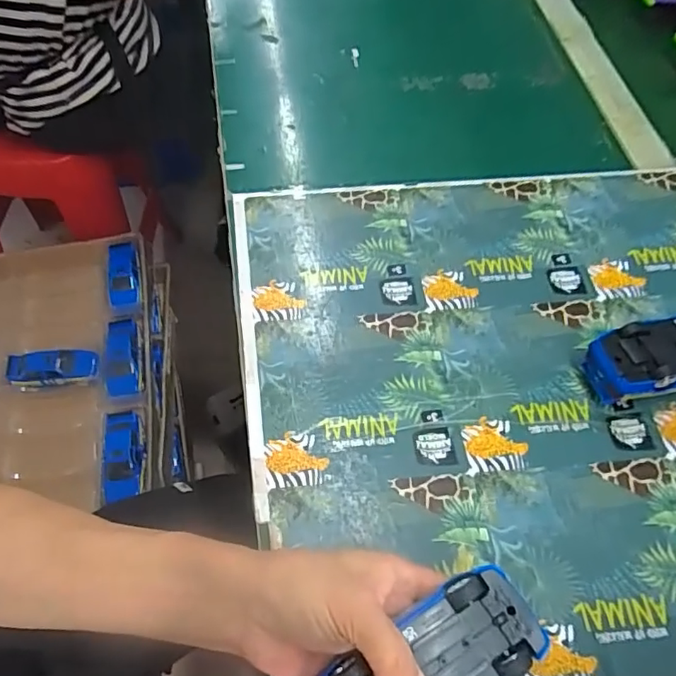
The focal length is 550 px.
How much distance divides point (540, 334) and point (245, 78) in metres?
0.419

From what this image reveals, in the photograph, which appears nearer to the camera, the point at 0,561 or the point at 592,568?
the point at 0,561

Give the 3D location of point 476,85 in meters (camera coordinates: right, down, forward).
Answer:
(0.144, -0.269, 0.654)

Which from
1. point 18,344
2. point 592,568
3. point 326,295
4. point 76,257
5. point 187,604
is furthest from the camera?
point 76,257

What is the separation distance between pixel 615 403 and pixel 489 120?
330mm

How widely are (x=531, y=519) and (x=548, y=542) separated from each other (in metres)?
0.018

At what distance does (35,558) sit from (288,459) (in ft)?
0.575

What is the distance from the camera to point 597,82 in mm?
664

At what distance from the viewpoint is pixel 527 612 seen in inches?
11.48

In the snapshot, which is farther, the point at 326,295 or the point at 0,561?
the point at 326,295

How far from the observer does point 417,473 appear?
0.394 metres

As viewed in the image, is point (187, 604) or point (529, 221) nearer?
point (187, 604)

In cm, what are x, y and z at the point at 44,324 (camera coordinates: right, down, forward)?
(-48.4, -2.0, 85.2)

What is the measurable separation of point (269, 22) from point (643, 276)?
1.668ft

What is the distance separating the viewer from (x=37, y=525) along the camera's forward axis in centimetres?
31.2

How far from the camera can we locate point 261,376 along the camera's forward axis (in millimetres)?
423

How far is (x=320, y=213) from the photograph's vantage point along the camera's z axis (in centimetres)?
52.8

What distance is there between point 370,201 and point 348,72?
0.208 metres

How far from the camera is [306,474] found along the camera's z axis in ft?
1.256

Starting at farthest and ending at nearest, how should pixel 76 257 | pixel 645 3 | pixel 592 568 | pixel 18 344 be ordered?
pixel 76 257 → pixel 18 344 → pixel 645 3 → pixel 592 568

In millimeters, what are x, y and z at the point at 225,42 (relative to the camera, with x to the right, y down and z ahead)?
(-137, -340, 668)

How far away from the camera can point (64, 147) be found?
90.1 cm

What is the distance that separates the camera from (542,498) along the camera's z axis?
1.292ft
